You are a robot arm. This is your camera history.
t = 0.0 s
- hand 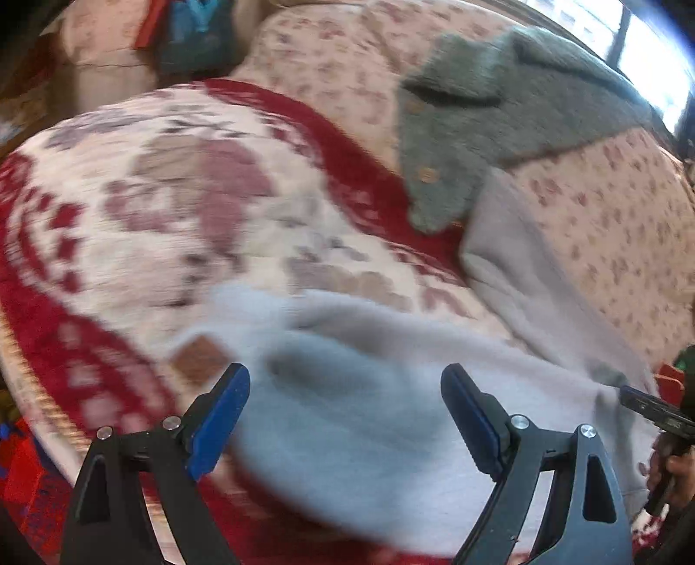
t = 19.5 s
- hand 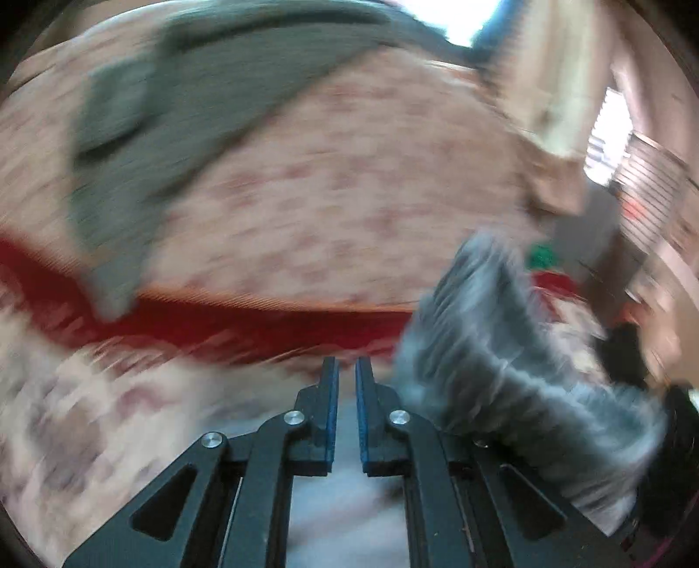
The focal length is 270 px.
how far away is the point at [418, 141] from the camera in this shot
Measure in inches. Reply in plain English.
Somewhere near 17.2in.
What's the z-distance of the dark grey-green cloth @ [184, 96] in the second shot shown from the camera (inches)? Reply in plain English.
Roughly 9.2in from the viewpoint.
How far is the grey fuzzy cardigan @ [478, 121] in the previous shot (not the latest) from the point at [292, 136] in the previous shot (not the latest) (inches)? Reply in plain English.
Somewhere around 11.3in.
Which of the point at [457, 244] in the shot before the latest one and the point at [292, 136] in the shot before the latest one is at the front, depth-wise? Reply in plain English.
The point at [292, 136] in the shot before the latest one is closer to the camera.
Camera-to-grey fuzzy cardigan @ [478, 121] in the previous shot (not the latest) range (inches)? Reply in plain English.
Approximately 12.6in.
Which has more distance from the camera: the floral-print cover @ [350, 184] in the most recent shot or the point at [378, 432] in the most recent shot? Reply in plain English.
the floral-print cover @ [350, 184] in the most recent shot
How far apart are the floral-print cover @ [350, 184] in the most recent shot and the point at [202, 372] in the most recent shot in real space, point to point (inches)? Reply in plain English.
Roughly 13.8in.
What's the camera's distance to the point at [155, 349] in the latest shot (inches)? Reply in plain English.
11.3in.
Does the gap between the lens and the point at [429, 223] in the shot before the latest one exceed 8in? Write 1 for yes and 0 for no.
1
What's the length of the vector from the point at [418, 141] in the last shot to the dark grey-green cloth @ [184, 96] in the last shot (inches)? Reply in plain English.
That's roughly 16.0in.
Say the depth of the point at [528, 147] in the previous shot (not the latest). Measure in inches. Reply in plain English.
The depth is 12.2in.
